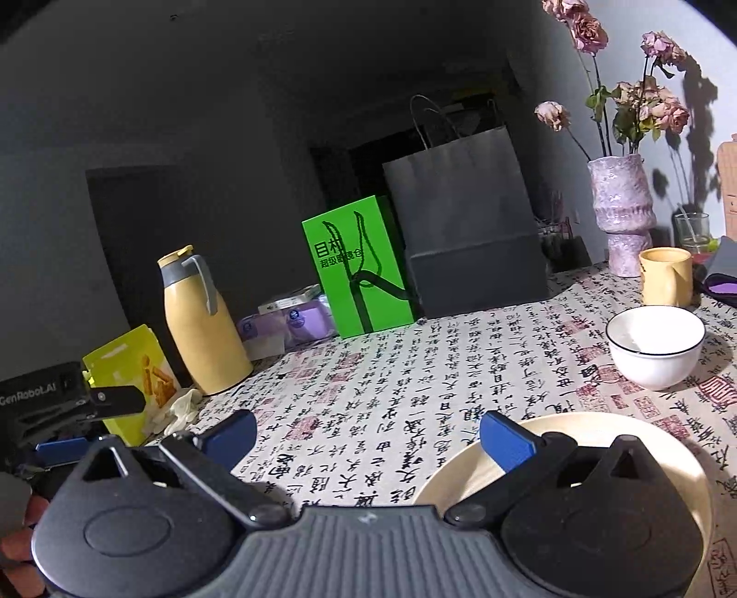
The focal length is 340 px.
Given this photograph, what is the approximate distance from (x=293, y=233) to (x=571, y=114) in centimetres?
244.0

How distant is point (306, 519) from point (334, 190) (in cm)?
443.6

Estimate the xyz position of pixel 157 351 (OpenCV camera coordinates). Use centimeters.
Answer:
(-49.1, 4.3, 68.5)

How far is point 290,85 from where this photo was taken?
300.2cm

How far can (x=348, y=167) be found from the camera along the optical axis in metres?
4.521

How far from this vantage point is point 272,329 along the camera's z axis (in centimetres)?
84.4

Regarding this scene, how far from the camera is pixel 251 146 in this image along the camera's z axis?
275.4cm

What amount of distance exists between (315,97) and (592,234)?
3499 mm

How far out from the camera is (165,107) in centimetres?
242.9

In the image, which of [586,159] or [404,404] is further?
[586,159]

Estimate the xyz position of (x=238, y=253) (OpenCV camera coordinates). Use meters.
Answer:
(-1.280, -0.777, 3.121)

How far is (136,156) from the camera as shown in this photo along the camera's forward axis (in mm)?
2602

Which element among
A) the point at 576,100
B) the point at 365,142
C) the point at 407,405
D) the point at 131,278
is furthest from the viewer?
the point at 365,142

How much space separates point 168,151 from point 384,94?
8.958ft

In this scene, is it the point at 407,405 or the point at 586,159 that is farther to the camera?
the point at 586,159

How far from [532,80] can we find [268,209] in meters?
2.441

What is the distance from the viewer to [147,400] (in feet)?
2.000

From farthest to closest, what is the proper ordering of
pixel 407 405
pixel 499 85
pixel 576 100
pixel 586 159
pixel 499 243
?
pixel 499 85, pixel 586 159, pixel 576 100, pixel 499 243, pixel 407 405

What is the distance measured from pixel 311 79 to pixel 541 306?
377.8 cm

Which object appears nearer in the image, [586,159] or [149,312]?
[586,159]

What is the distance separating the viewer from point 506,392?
384 mm

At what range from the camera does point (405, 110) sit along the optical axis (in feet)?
12.830

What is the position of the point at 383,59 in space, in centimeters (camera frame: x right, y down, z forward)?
(15.1, -293.4, 281.3)
